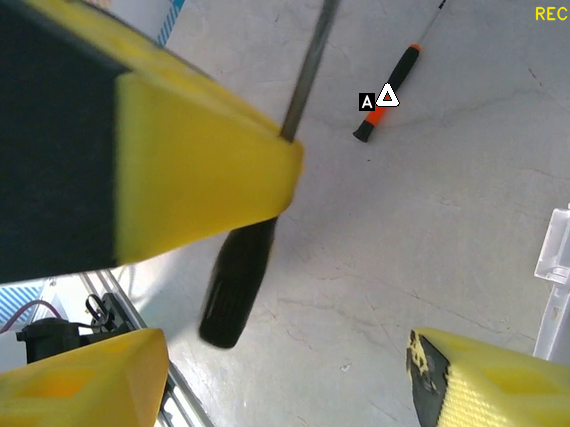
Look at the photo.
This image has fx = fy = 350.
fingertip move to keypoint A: right 3.8 inches, then up 1.2 inches, then forward 10.6 inches
